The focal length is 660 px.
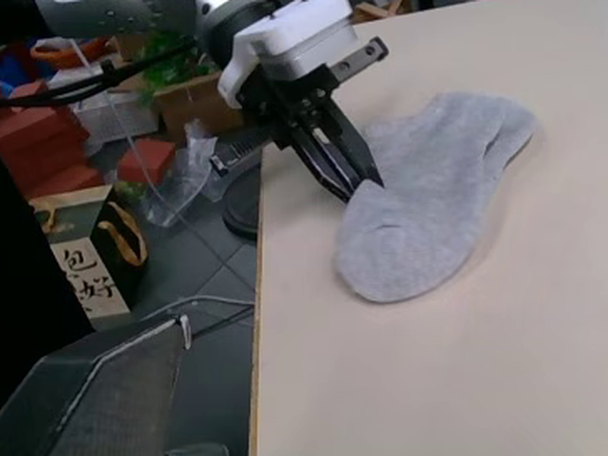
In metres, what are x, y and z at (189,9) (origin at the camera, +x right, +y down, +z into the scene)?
(-0.063, -0.121, 0.378)

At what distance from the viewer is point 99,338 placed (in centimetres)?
8.7

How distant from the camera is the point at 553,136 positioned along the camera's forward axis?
399mm

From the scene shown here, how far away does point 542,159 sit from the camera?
1.251 feet

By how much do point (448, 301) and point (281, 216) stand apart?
140 mm

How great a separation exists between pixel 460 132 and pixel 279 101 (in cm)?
12.6

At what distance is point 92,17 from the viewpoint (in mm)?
384

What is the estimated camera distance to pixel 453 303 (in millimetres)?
305

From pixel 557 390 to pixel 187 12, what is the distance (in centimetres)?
28.1

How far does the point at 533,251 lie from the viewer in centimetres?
31.9

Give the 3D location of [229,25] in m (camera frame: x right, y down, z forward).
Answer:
(-0.041, -0.111, 0.373)

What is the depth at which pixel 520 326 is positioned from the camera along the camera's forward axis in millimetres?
281

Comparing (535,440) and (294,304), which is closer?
(535,440)

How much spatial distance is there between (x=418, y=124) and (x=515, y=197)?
0.113 metres

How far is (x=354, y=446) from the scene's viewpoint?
25.4 cm

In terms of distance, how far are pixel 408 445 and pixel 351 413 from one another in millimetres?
31

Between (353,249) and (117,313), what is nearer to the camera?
(353,249)

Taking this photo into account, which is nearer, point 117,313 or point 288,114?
point 288,114

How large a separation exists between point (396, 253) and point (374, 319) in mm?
50

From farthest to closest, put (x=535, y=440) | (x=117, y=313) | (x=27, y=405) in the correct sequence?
(x=117, y=313)
(x=535, y=440)
(x=27, y=405)

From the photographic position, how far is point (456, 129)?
1.410 ft

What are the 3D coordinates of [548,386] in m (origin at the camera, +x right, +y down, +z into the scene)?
(0.097, 0.064, 0.248)

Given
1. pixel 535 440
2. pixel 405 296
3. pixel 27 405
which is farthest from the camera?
pixel 405 296
